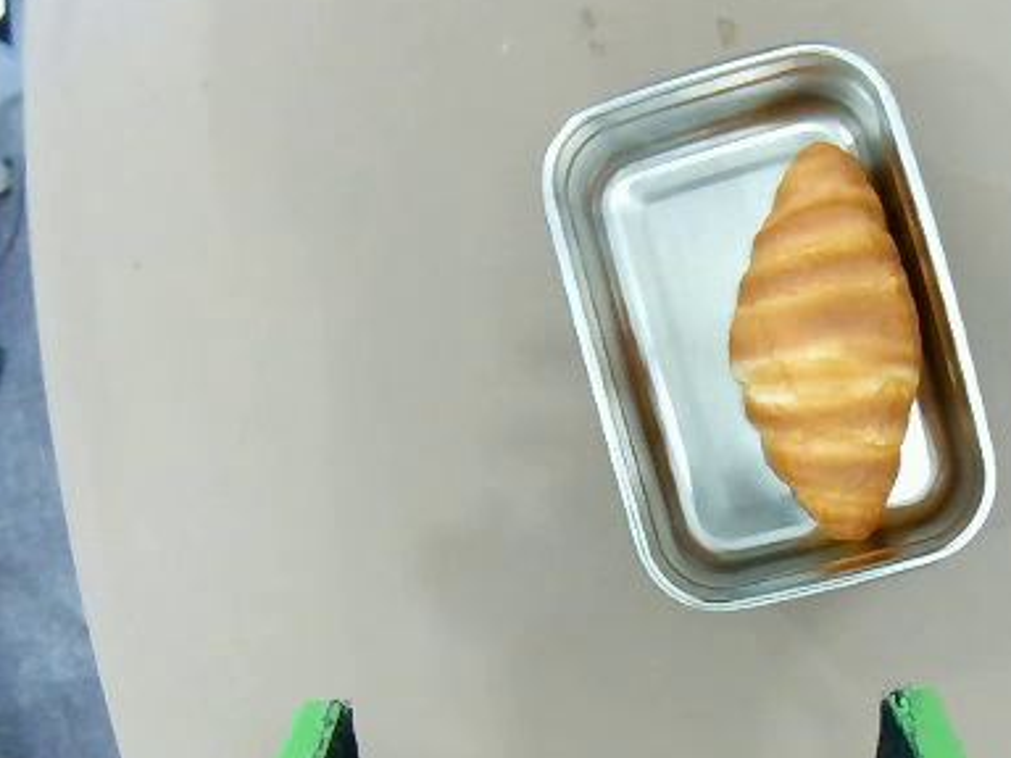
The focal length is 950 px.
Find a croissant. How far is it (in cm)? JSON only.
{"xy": [825, 340], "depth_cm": 32.3}
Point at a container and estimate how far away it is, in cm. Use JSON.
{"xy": [659, 180], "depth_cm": 37.2}
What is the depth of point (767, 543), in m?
0.38
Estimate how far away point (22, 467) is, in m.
1.53
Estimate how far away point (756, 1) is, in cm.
36.0
